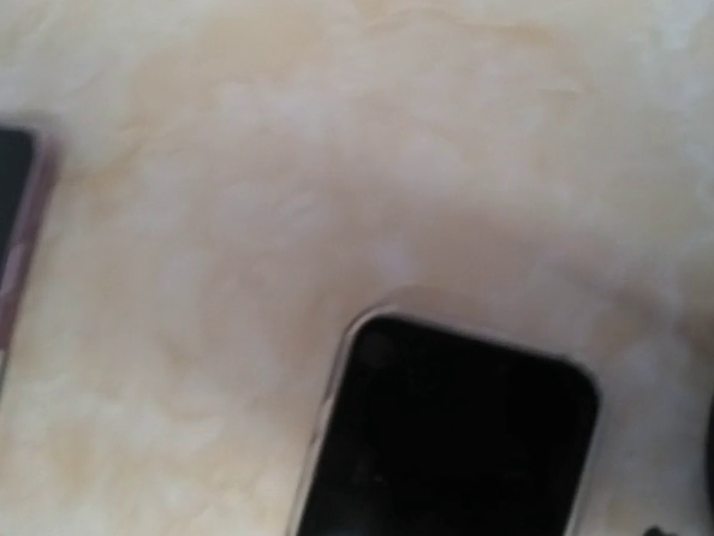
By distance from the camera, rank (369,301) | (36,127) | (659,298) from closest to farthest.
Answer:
(659,298), (369,301), (36,127)

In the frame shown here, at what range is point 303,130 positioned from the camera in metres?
0.20

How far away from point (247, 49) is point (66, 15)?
100 millimetres

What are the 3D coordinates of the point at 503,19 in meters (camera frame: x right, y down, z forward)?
(0.048, -0.081, 0.189)

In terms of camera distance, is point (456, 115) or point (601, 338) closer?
point (601, 338)

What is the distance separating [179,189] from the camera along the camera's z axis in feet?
0.69

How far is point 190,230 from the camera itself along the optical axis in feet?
0.67

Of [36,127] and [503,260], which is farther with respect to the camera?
[36,127]

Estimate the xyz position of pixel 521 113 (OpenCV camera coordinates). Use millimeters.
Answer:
(50, -47, 181)

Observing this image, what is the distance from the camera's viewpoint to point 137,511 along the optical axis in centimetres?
19.0

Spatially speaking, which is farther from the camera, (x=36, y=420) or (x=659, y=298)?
(x=36, y=420)

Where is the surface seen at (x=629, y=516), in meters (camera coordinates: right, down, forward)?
(0.074, 0.067, 0.151)

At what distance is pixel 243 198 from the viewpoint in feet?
0.66

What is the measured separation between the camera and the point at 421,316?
177 millimetres

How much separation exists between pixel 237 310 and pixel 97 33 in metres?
0.14

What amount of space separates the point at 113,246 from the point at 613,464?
17.8 centimetres

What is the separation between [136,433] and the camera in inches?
7.69

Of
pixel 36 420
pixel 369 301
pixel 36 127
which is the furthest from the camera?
pixel 36 127

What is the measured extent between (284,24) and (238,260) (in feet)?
0.29

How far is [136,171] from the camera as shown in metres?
0.22

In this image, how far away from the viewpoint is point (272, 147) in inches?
7.96

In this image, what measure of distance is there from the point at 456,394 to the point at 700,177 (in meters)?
0.10

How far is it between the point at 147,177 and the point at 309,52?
0.240ft
